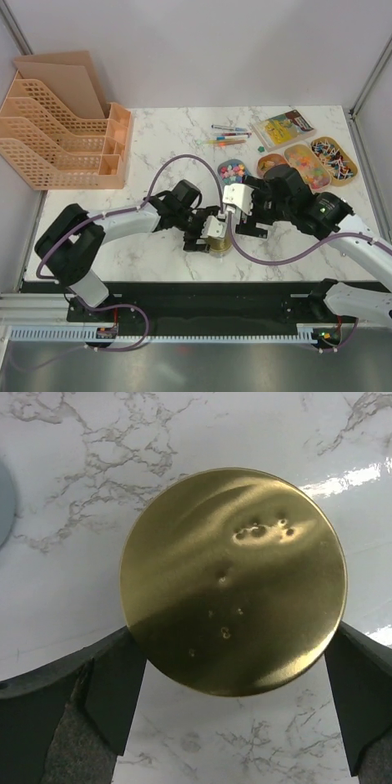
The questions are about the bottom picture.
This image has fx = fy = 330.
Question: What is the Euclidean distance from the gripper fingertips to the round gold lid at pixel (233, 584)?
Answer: 4.3 cm.

